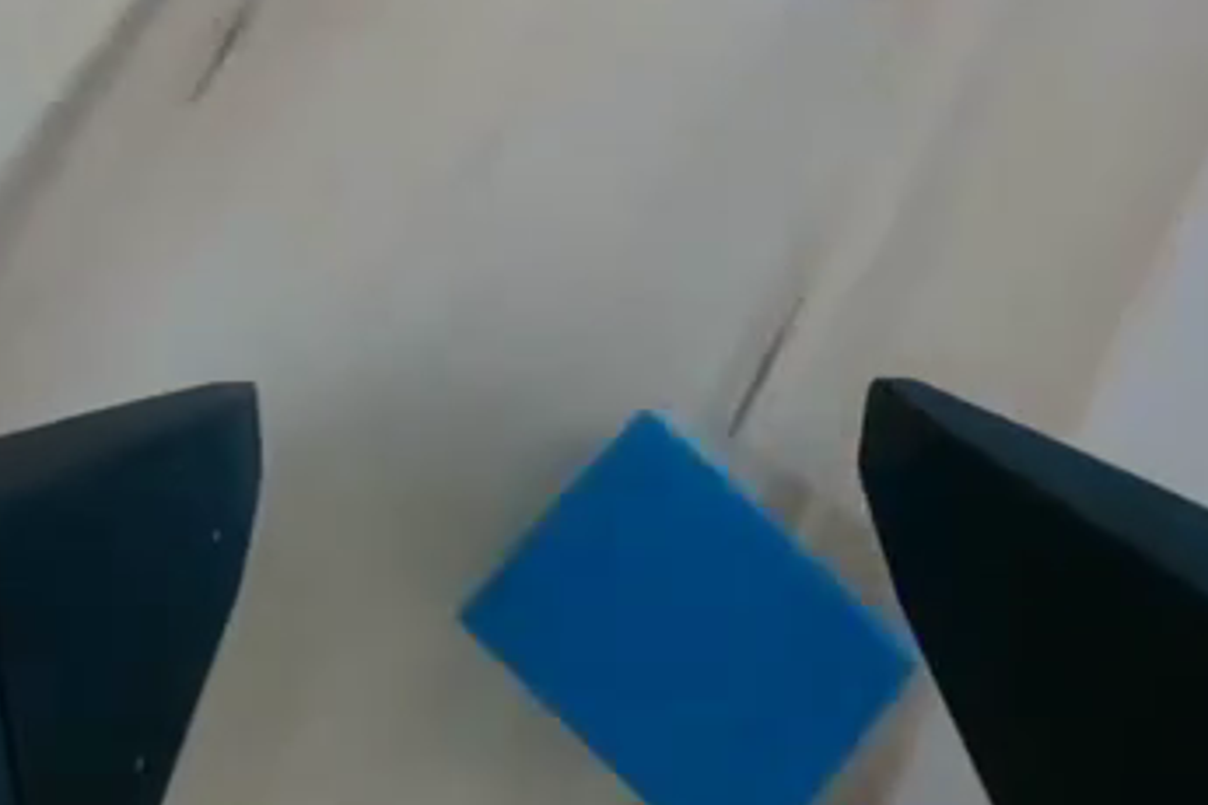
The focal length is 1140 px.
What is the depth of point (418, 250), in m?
0.142
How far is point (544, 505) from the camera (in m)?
0.138
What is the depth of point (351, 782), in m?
0.130
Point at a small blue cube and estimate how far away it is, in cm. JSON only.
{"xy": [688, 628], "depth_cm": 11.6}
